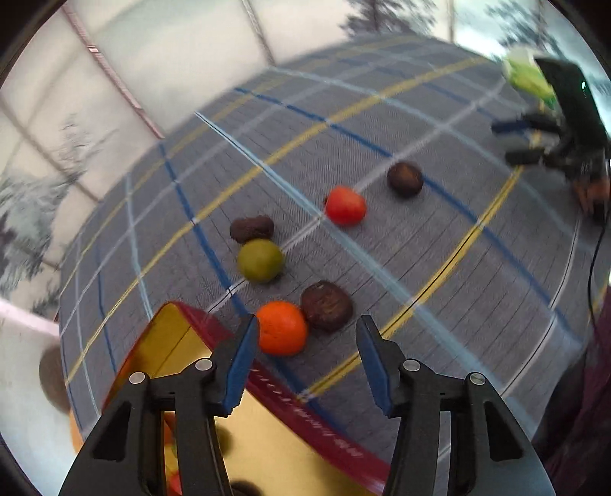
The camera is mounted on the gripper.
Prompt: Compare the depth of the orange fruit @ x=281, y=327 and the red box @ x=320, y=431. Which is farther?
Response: the orange fruit

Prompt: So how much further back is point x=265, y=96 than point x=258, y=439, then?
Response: about 20.7 cm

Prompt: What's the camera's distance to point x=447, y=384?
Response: about 6.3 cm

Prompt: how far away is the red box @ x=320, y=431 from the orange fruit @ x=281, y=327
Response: about 7.2 cm

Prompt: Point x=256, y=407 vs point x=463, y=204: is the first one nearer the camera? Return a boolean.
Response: true

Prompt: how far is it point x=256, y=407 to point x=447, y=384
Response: about 15.2 cm

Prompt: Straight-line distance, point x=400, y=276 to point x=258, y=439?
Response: about 17.6 cm

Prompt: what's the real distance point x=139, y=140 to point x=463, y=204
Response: about 95.2 cm

